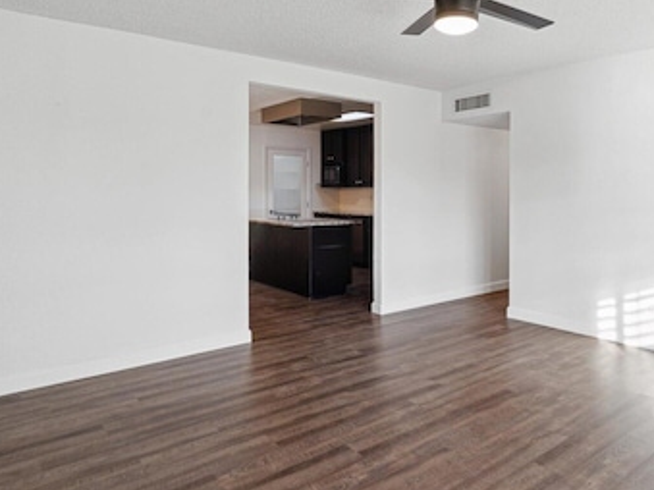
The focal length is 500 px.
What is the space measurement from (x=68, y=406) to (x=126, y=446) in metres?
0.81

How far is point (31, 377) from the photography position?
12.6 ft

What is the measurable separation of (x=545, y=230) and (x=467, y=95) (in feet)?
5.98

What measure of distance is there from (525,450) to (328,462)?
3.34ft

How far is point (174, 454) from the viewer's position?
282 centimetres

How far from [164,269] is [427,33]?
9.24ft

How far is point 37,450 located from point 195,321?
165 cm

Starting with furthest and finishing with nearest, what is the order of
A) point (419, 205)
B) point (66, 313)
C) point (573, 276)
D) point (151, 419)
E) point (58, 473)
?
point (419, 205), point (573, 276), point (66, 313), point (151, 419), point (58, 473)

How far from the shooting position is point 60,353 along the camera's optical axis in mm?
3933

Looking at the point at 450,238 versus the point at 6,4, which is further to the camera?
the point at 450,238

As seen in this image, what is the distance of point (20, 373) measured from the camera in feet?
12.5

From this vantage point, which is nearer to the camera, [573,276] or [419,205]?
[573,276]

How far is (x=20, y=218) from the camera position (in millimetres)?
3724

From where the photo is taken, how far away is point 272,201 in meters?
9.02

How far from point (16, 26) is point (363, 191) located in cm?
642

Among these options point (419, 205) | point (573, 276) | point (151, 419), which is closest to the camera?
point (151, 419)

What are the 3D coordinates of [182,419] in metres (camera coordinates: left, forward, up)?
(0.82, 3.24, -1.01)

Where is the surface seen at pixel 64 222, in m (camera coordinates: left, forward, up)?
(1.84, 3.87, 0.19)

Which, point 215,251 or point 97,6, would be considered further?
point 215,251

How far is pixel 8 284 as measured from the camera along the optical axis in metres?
3.72

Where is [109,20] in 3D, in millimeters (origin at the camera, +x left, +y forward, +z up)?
(1534, 3679, 1633)

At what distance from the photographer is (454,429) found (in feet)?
9.51

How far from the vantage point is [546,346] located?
431cm
